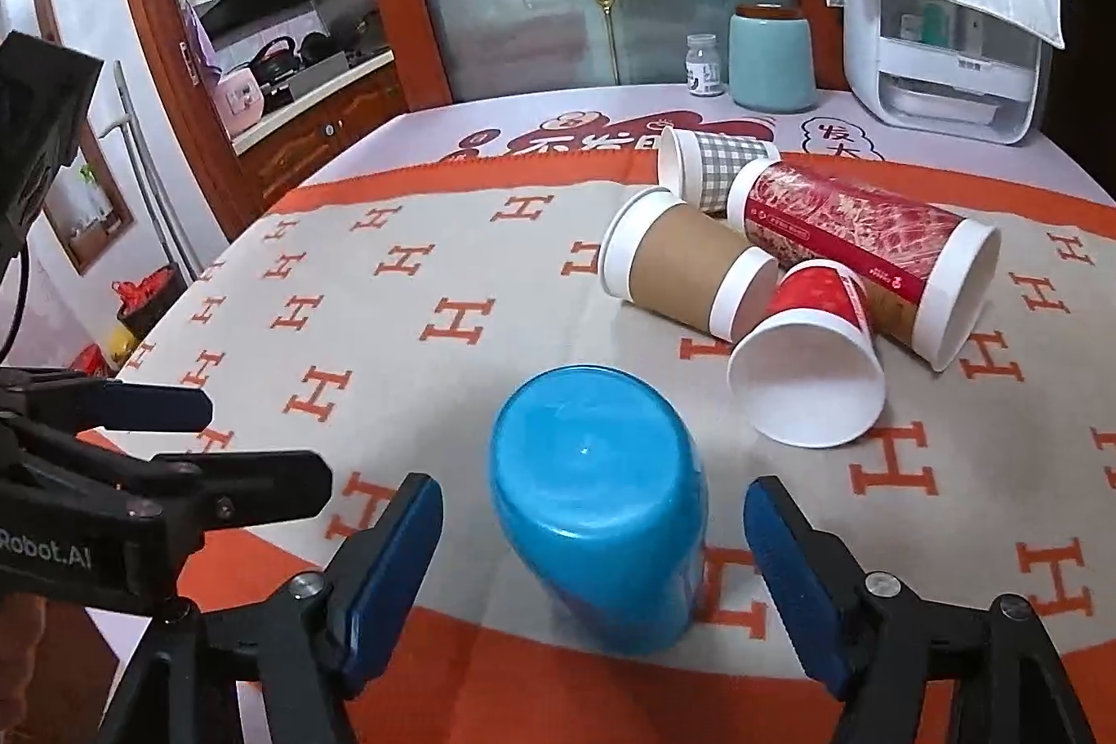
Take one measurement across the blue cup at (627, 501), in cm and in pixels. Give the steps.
Actual size ≈ 5.3 cm
Opposite edges: (511, 544), (702, 474)
Size in the image = sqrt((702 - 511)^2 + (544 - 474)^2) = 203 px
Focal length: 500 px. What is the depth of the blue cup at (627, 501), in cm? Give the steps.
Distance from the camera = focal length * actual size / size in the image = 500 * 5.3 / 203 = 13.1 cm
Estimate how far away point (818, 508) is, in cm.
20.8
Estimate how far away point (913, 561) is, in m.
0.178
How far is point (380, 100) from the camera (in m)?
1.742
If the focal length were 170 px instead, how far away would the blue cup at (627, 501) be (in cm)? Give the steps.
Distance from the camera = focal length * actual size / size in the image = 170 * 5.3 / 203 = 4.4 cm
